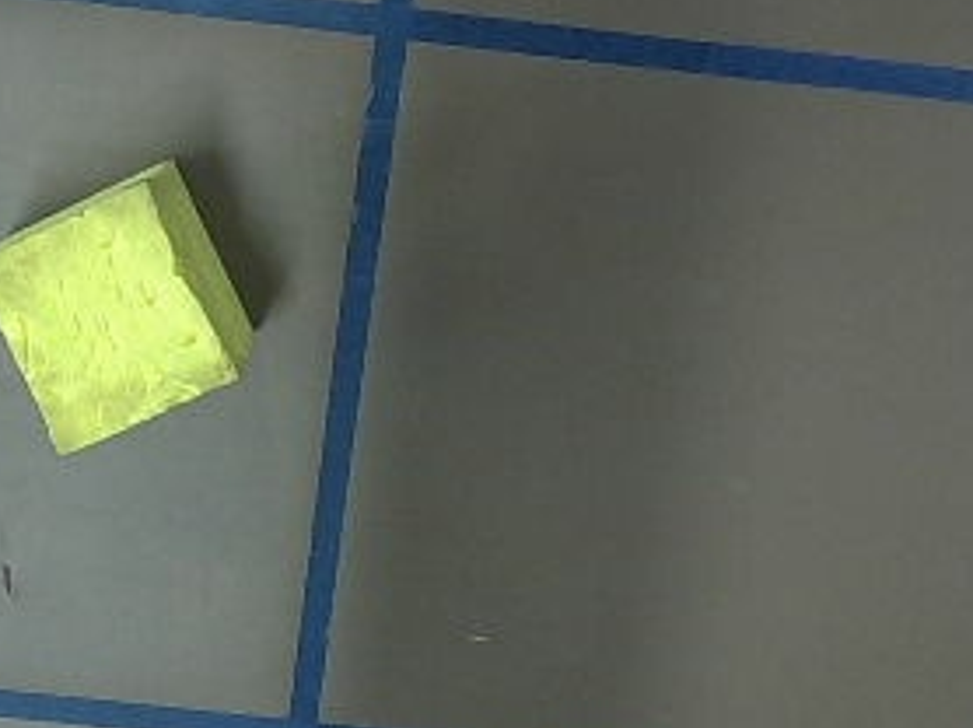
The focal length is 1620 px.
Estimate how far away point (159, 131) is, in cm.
49.9
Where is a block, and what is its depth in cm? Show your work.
Pixel: (113, 299)
Opposite edges: (69, 210), (162, 410)
Apparent size = √((162 − 69)² + (410 − 210)²) = 221 px
Physical size ≈ 6.2 cm
Distance = focal length × physical size ÷ apparent size = 1620 × 6.2 ÷ 221 = 45.4 cm
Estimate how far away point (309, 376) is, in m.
0.515
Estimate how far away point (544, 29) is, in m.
0.493
